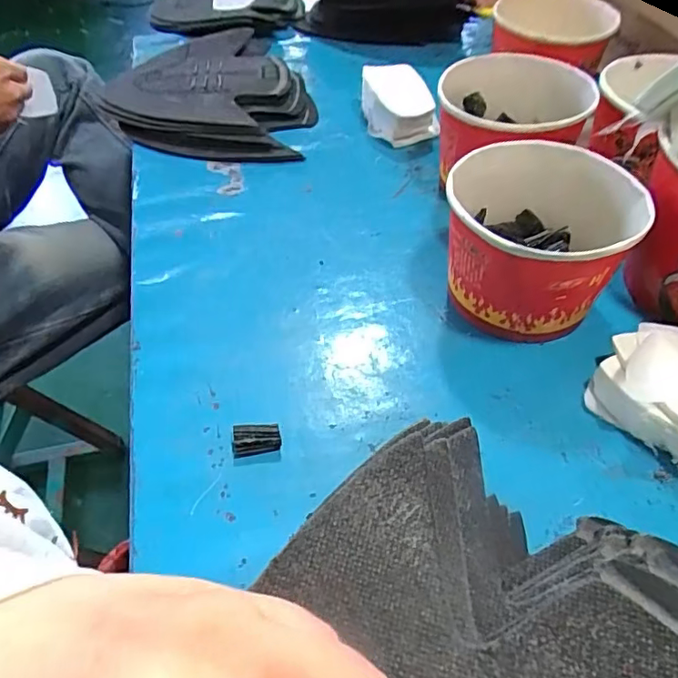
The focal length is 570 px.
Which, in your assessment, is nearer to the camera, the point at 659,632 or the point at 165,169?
the point at 659,632

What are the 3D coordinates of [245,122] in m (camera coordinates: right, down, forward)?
(-0.085, -0.196, 0.515)

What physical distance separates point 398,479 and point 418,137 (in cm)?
44.6

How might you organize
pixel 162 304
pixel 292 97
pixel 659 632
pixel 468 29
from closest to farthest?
pixel 659 632
pixel 162 304
pixel 292 97
pixel 468 29

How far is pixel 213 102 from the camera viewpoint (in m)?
0.542

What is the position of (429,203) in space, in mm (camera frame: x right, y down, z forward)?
(77, -115, 482)

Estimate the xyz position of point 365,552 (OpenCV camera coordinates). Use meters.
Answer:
(0.008, 0.063, 0.167)

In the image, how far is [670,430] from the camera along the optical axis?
0.303m

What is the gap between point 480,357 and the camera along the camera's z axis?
1.201ft

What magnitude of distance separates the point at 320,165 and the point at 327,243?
0.113 meters

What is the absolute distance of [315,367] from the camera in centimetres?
35.6

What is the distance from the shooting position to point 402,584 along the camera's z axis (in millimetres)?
163

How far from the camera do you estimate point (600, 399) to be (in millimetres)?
339

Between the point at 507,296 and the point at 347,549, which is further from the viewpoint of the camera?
the point at 507,296

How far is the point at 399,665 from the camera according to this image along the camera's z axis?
15.0 centimetres

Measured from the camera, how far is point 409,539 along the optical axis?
17.0 cm

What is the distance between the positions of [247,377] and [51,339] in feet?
1.333

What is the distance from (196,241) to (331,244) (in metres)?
0.103

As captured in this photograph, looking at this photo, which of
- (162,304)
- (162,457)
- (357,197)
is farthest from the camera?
(357,197)

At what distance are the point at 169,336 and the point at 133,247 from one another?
95mm

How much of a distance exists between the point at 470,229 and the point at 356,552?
221 mm

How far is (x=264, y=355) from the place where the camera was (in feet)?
1.191

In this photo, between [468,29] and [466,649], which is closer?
[466,649]
